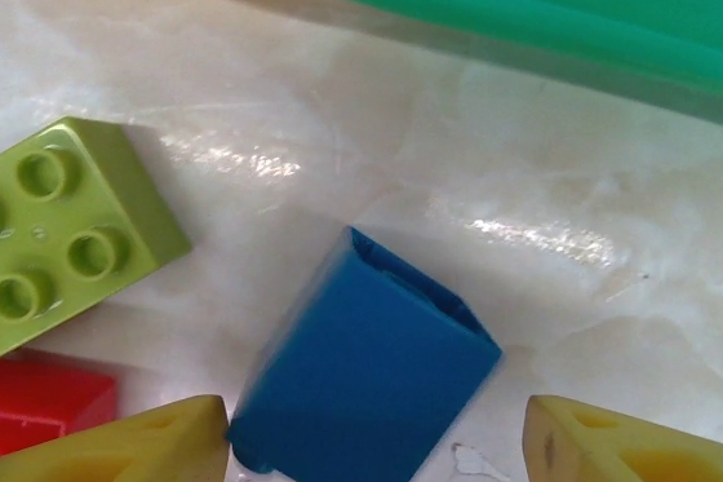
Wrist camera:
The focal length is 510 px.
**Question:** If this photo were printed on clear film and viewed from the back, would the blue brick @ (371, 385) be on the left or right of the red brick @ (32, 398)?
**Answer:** left

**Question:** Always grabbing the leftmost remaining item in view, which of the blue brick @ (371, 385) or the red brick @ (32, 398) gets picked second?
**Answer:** the blue brick

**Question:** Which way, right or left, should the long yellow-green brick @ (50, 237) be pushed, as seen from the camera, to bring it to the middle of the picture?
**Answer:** right

